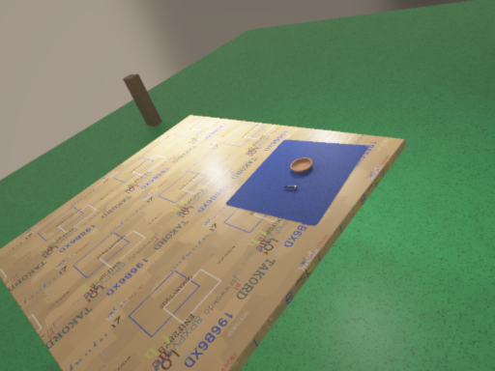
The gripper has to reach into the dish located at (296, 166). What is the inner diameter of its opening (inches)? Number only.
2.3
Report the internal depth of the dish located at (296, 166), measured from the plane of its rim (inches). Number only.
0.3
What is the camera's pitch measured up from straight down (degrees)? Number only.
56
